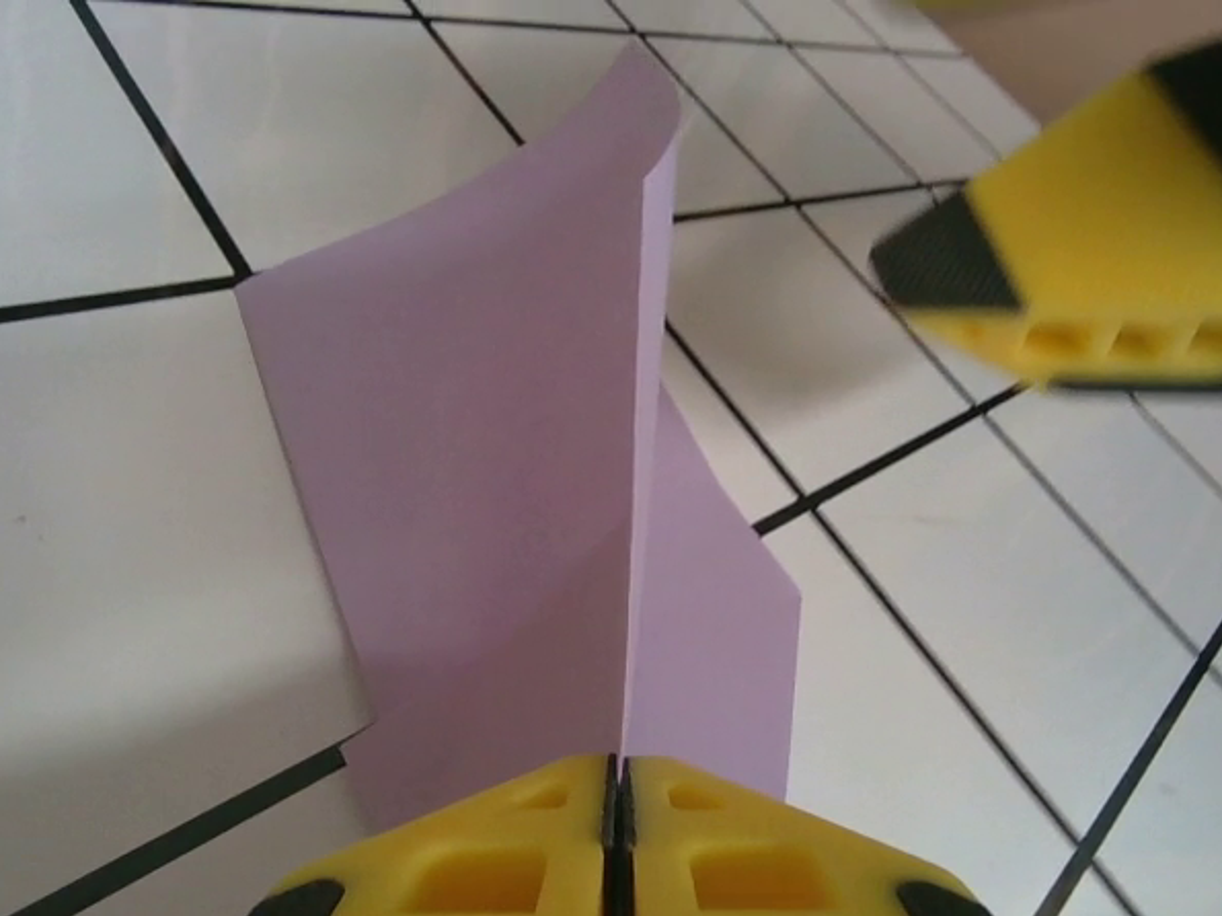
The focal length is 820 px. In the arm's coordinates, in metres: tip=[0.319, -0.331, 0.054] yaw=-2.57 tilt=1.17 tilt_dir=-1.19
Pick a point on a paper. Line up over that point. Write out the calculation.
Paper: pixel (459, 358)
Going straight down, the gripper lands at: (496, 882)
Gap right in the image ~ -0.021 m
Gap up in the image ~ 0.106 m
Image right, in the arm's axes = (cos(yaw), sin(yaw)) = (cos(-2.57), sin(-2.57)) = (-0.841, -0.541)
Image up, in the arm's axes = (-sin(yaw), cos(yaw)) = (0.541, -0.841)
Move = gap right * image right + gap up * image up = -0.021 * (-0.841, -0.541) + 0.106 * (0.541, -0.841) = (0.075, -0.078) m
New position = tip + move = (0.319, -0.331) + (0.075, -0.078) = (0.394, -0.409) m
Distance to move = sqrt(0.075**2 + (-0.078)**2) = 0.108 m
Already lined up (within 0.02 m)? 0.108 >= 0.02, so no
